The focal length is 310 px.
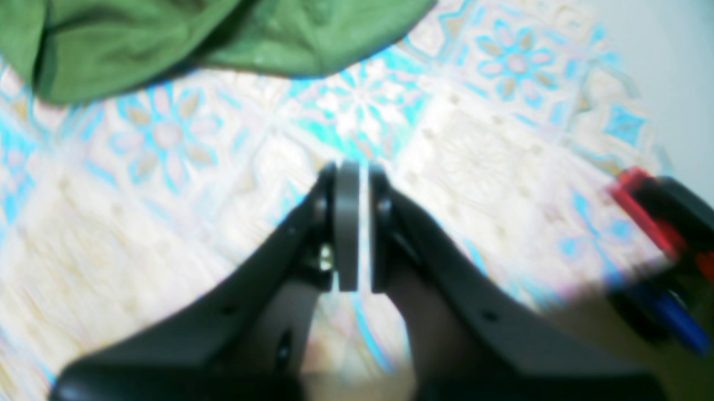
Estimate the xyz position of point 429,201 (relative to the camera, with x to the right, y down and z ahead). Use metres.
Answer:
(0.047, 0.001, 0.201)

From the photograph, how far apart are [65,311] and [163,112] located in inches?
4.80

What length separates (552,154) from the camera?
0.707 feet

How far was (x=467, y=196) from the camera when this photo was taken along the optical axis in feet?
0.668

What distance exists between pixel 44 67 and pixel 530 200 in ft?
1.052

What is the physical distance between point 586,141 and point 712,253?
9.9cm

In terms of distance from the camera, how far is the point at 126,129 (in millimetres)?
185

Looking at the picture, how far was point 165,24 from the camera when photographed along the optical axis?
0.656ft

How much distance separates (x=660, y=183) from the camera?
7.73 inches

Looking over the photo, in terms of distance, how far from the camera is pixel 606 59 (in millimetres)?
238

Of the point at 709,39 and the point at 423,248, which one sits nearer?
the point at 423,248

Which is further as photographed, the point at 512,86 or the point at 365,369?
the point at 512,86

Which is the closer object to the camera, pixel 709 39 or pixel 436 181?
pixel 436 181

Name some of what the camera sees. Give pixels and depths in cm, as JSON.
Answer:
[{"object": "red clamp", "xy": [649, 206], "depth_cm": 20.3}, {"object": "t-shirt", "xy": [165, 38], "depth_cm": 19.9}]

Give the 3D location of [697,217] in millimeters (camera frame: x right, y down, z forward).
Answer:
(209, 11, 186)

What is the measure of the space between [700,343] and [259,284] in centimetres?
29.0

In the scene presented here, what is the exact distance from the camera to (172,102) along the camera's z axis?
0.191 meters

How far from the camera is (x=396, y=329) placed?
0.588ft
